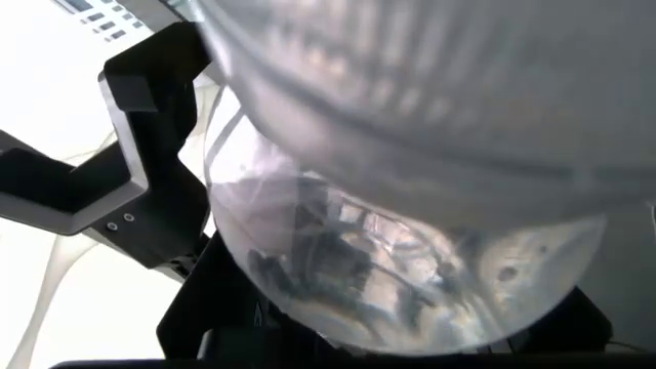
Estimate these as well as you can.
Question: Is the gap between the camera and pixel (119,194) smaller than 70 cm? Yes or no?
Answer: Yes.

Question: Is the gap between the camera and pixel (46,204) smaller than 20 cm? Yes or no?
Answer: No.

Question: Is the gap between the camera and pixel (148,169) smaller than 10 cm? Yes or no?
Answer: No.

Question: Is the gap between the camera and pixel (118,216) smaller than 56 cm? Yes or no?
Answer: Yes.

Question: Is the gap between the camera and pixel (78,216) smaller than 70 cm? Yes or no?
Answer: Yes.

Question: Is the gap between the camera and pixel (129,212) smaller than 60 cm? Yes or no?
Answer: Yes.

